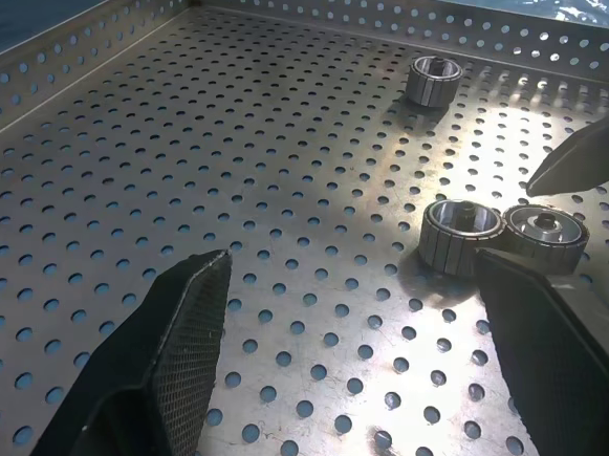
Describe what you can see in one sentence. Black gripper fingers reach over a perforated metal tray holding a few small cylindrical metal parts with ridged sides, two of them close together and one further back.
checking depth order, the spot at pixel (219, 59) or the spot near (436, 80) nearer the camera? That's the spot near (436, 80).
Could you estimate how far the spot at pixel (246, 47) is from the camera (centimetres)? The spot at pixel (246, 47) sits about 34.9 cm away.
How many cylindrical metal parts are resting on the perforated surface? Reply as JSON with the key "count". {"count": 3}
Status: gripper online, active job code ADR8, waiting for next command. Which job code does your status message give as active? Job code ADR8
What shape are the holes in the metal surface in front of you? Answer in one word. Round
